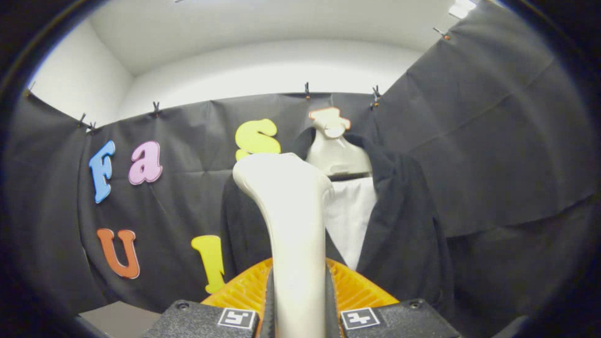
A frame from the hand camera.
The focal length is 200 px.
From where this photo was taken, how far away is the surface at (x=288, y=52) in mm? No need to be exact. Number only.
1220
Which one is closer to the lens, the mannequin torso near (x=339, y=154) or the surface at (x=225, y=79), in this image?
mannequin torso near (x=339, y=154)
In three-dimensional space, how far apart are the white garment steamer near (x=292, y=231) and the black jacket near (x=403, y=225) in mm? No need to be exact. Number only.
256
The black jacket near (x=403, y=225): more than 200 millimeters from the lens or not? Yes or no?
Yes.
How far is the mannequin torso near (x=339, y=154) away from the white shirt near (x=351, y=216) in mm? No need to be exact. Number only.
128
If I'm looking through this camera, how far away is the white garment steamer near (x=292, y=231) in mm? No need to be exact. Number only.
114
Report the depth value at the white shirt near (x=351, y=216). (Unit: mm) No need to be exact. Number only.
298
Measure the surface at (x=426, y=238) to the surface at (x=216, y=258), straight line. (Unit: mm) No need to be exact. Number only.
688
